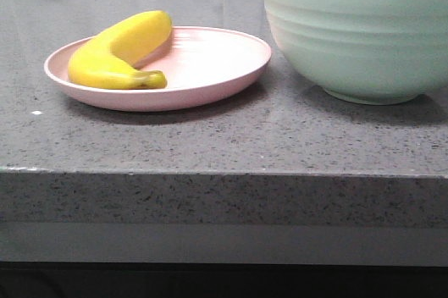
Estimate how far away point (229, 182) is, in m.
0.255
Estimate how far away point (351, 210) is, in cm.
26.1
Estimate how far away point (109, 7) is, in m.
0.855
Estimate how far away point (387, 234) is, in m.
0.293
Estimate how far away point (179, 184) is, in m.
0.256
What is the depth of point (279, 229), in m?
0.293
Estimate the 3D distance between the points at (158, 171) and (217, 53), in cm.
22.8
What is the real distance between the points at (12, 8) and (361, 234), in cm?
88.6
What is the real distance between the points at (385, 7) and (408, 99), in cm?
11.3
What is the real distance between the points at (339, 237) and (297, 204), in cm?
5.7
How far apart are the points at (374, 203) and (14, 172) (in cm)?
22.2
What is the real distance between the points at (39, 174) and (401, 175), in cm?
22.1
